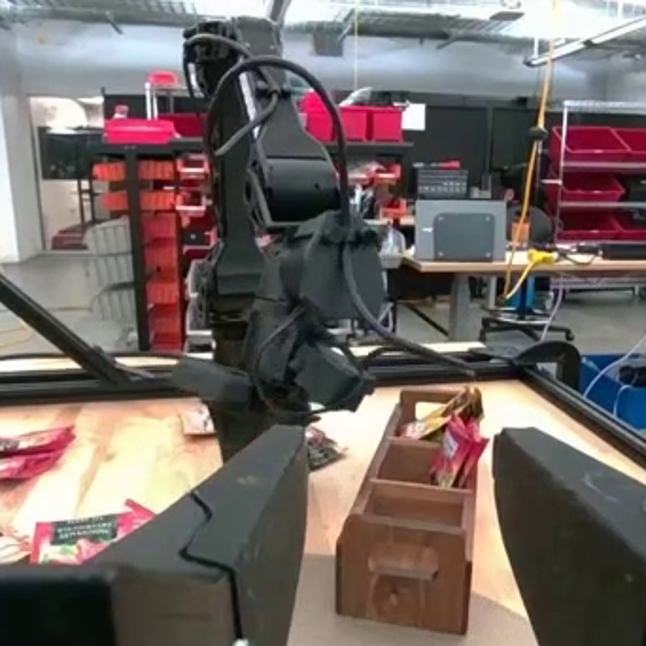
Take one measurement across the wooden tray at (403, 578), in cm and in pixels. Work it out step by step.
True size ≈ 7.4 cm
Edges: (355, 506), (475, 514)
Size in the image = √((475 - 355)² + (514 - 506)²) = 120 px
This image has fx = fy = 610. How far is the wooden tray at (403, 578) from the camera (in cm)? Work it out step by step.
Distance = focal length · true size / size in the image = 610 · 7.4 / 120 = 37.6 cm
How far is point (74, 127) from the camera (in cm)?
487.7
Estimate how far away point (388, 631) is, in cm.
36.6
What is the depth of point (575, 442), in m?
0.63
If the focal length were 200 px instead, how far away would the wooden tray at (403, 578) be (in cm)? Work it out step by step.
Distance = focal length · true size / size in the image = 200 · 7.4 / 120 = 12.3 cm
